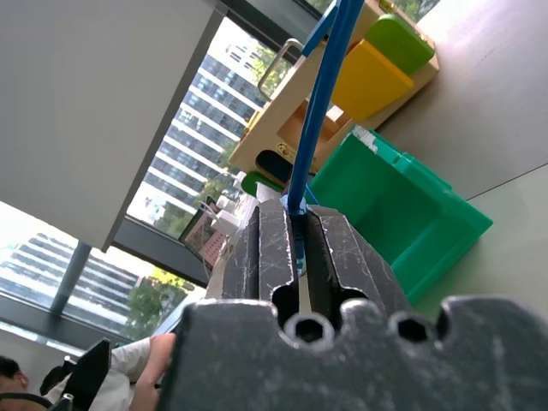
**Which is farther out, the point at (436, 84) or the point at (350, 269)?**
It's the point at (436, 84).

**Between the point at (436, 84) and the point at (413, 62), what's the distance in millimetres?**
Somewhere around 69 mm.

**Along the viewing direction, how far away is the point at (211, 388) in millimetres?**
Close to 38 mm.

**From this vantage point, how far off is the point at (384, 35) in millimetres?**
The depth is 340 mm.

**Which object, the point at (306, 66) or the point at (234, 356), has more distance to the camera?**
My answer is the point at (306, 66).

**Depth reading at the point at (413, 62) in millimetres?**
It's roughly 346 mm from the lens.

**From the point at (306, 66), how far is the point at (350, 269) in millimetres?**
roughly 397 mm

